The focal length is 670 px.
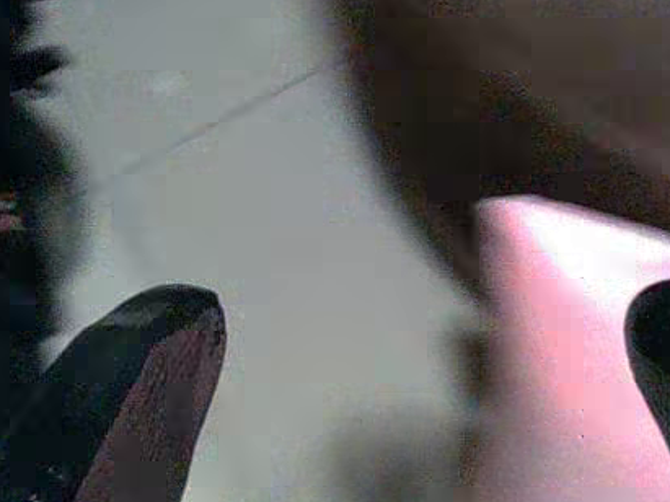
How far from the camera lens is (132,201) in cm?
77.9

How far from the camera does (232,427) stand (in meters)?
0.634

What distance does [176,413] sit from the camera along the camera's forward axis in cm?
8.4

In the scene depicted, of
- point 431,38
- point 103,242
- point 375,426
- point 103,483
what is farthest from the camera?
point 103,242

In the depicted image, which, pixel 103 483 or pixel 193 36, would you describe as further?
pixel 193 36

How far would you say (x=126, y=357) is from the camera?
0.241ft

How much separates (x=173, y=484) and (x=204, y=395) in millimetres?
17

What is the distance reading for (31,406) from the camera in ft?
0.219

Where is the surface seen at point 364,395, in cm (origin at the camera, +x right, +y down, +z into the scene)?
(2.9, 13.8, 62.8)

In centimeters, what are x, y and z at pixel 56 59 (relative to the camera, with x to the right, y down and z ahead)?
(-36.1, -24.9, 88.0)

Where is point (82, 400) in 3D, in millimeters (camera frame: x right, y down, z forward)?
(-25, 15, 67)

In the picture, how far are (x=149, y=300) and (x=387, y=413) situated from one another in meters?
0.552

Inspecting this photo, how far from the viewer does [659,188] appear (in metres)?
0.289

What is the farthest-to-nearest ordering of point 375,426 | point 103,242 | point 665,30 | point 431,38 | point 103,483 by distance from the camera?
1. point 103,242
2. point 375,426
3. point 431,38
4. point 665,30
5. point 103,483

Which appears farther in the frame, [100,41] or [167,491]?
[100,41]

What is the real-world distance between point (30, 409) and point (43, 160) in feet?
2.706

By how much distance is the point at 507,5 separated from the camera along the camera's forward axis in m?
0.315

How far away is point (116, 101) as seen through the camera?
33.29 inches

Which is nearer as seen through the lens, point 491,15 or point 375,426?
point 491,15

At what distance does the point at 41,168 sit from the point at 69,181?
0.124 feet

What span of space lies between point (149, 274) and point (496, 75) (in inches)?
19.86

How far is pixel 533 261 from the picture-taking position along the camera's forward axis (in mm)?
282

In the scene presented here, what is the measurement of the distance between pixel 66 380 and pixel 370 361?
58.2 cm
